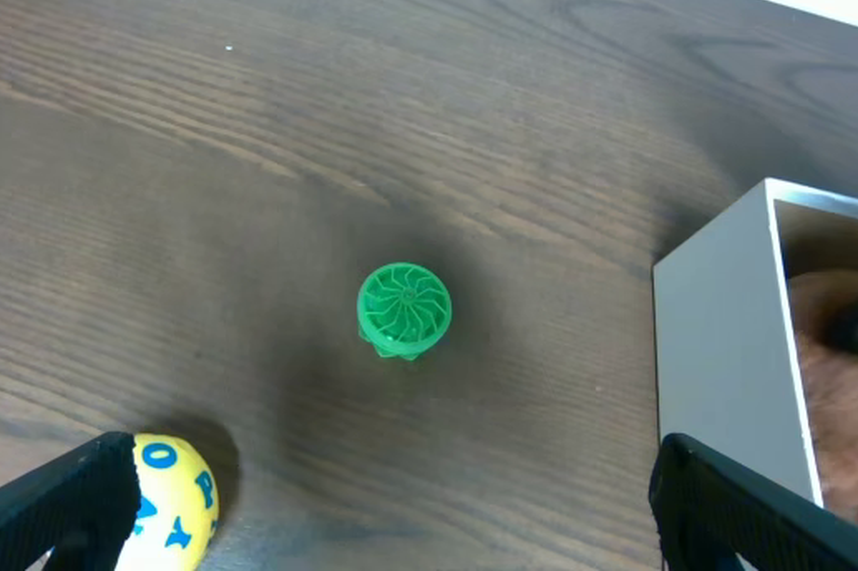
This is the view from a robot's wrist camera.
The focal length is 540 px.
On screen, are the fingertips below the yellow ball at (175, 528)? no
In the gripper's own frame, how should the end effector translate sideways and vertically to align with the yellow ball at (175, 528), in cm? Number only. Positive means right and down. [-8.1, 10.6]
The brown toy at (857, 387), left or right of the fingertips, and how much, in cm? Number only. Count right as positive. 22.1
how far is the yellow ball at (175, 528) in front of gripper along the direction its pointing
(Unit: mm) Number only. 70
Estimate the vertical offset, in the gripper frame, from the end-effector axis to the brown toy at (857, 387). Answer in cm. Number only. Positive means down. 8.6
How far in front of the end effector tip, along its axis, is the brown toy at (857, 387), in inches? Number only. 5.2
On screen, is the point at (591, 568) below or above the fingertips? below
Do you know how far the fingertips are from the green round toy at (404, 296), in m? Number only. 0.201
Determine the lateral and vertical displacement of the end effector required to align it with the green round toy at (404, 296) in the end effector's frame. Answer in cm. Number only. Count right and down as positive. [0.9, 6.9]
